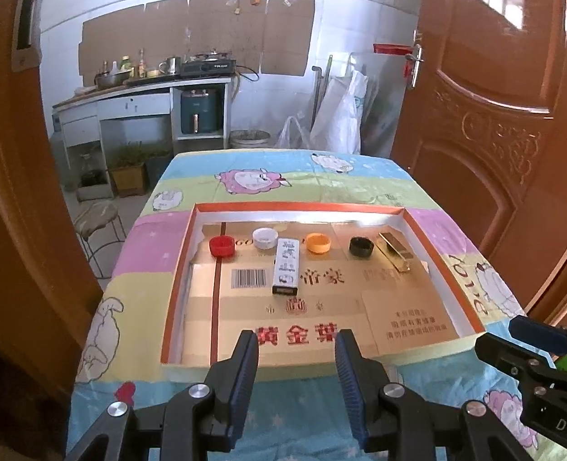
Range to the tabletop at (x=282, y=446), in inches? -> 6.2 in
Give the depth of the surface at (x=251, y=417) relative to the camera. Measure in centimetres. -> 17.4 cm
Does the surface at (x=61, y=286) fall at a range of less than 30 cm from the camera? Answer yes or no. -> Yes
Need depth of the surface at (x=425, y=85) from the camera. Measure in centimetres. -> 81.9 cm
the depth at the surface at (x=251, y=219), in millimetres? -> 373 mm
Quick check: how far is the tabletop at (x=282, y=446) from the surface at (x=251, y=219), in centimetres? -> 27.8 cm
